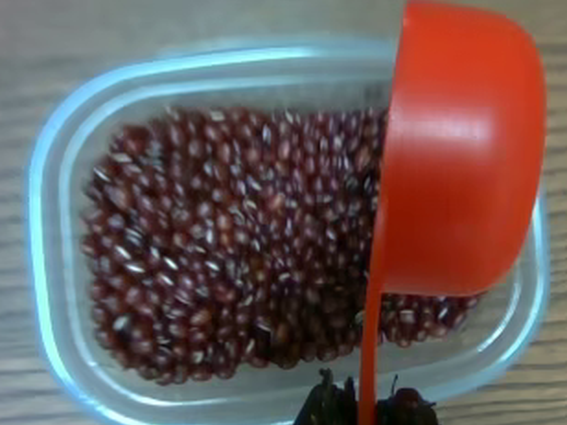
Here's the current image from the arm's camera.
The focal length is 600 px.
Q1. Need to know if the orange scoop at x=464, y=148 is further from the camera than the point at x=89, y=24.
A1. no

